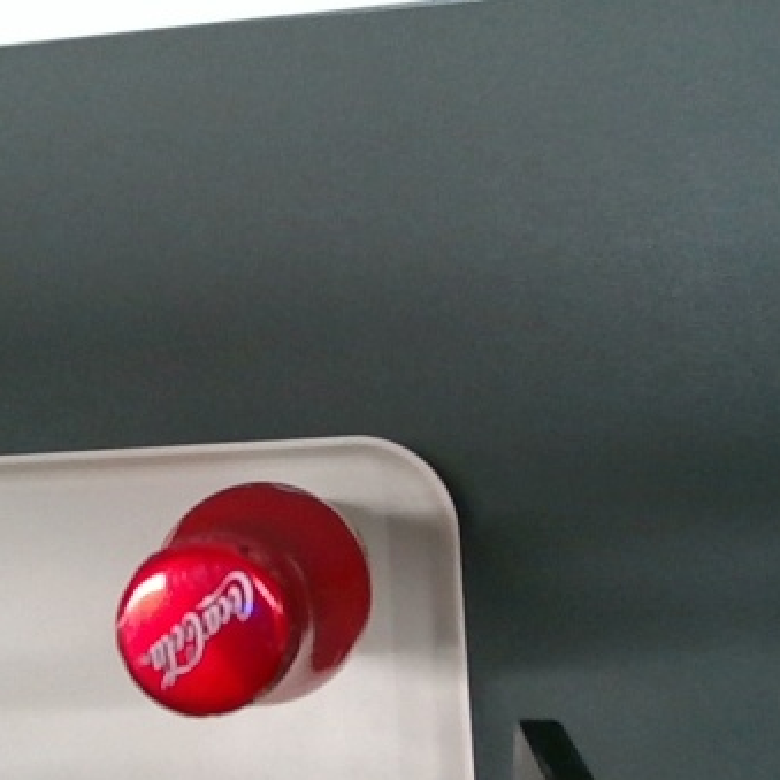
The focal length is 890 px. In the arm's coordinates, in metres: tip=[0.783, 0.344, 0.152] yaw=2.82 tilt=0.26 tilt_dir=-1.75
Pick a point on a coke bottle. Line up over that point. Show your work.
Coke bottle: at (240, 601)
Spot straight below the gripper: (295, 643)
Offset right in the image ≈ 0.001 m
Offset up in the image ≈ 0.025 m
Image right, in the arm's axes = (cos(yaw), sin(yaw)) = (cos(2.82), sin(2.82)) = (-0.949, 0.316)
Image up, in the arm's axes = (-sin(yaw), cos(yaw)) = (-0.316, -0.949)
Move = offset right * image right + offset up * image up = 0.001 * (-0.949, 0.316) + 0.025 * (-0.316, -0.949) = (-0.009, -0.023) m
New position = tip + move = (0.783, 0.344) + (-0.009, -0.023) = (0.774, 0.321) m
Length of the move = sqrt((-0.009)^2 + (-0.023)^2) = 0.025 m
Lined up before the move (within 0.02 m)? 0.025 >= 0.02, so no
